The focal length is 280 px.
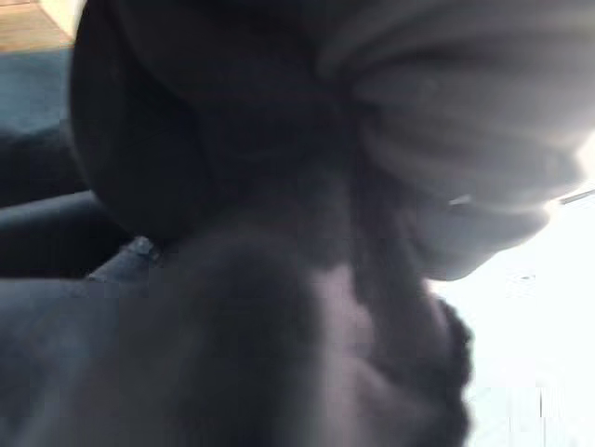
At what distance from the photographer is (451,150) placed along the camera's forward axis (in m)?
0.068

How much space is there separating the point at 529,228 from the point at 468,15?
0.055 m

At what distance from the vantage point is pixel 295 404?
5.2cm

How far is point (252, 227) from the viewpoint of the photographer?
6.8cm

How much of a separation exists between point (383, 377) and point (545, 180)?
2.43 inches

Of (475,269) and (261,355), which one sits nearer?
(261,355)

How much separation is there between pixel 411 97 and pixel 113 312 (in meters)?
0.084

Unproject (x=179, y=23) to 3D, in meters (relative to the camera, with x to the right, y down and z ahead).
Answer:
(-0.027, -0.044, 0.060)

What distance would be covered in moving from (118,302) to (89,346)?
11 mm

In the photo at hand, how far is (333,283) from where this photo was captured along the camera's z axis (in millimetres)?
67

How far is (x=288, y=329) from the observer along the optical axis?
0.060m

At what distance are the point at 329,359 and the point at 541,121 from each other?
0.225 ft

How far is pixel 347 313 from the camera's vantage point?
6.7 cm

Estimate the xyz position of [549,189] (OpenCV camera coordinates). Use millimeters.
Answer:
(60, -11, 69)

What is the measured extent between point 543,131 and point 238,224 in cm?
7.2

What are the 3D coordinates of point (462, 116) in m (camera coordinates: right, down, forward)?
(0.035, -0.026, 0.063)

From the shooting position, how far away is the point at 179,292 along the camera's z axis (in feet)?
0.210

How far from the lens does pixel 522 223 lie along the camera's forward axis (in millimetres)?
76

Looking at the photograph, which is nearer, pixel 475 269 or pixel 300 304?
pixel 300 304

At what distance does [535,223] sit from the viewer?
0.248 ft
